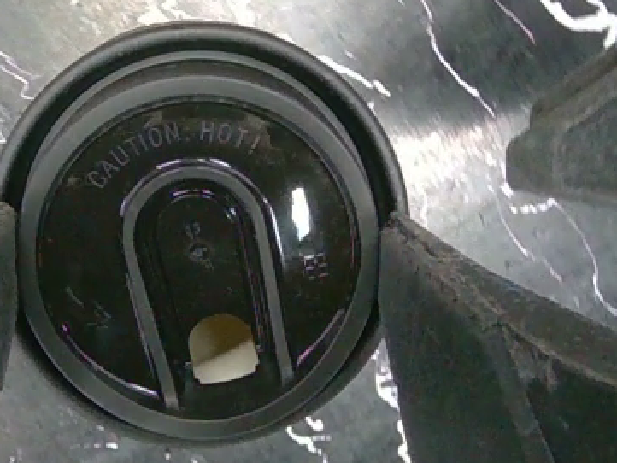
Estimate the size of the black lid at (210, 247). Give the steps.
Actual size ≈ 8.2 cm
Opposite edges: (161, 27), (252, 434)
Apparent size = sqrt((252 - 161)^2 + (434 - 27)^2) = 417 px
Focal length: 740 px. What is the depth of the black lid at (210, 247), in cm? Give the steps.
Depth = focal length * actual size / apparent size = 740 * 8.2 / 417 = 14.6 cm
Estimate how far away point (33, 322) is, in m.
0.141
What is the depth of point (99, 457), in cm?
27.1
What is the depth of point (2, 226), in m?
0.135
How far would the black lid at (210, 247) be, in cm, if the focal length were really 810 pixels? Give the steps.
Depth = focal length * actual size / apparent size = 810 * 8.2 / 417 = 15.9 cm
